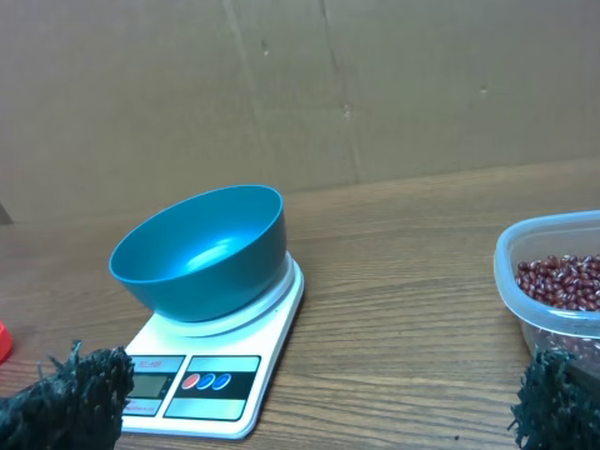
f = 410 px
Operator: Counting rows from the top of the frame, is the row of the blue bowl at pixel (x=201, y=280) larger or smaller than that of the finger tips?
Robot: smaller
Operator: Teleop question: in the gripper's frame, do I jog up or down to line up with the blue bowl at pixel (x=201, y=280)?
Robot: down
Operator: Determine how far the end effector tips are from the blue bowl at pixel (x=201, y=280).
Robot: 250 mm
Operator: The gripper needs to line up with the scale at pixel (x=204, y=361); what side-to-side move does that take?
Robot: 108 mm to the left
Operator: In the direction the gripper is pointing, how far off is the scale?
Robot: 191 mm
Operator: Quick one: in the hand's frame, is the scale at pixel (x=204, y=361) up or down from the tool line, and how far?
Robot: 178 mm down
